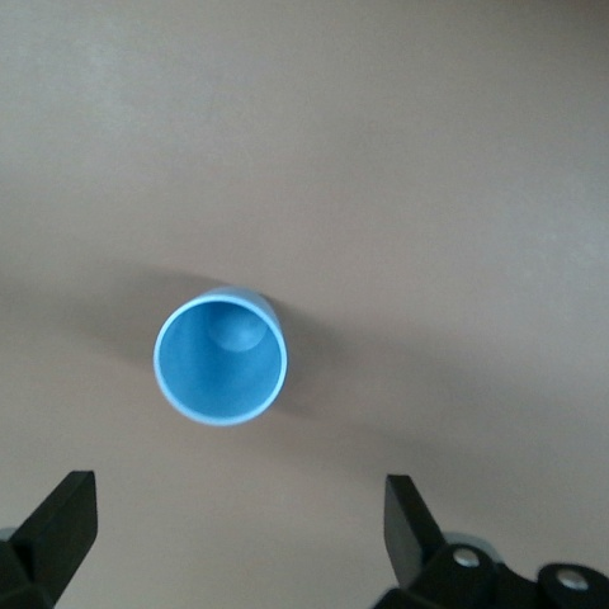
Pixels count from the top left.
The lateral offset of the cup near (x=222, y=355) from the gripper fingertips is 3.0cm left.
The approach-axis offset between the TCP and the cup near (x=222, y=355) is 22.7cm.
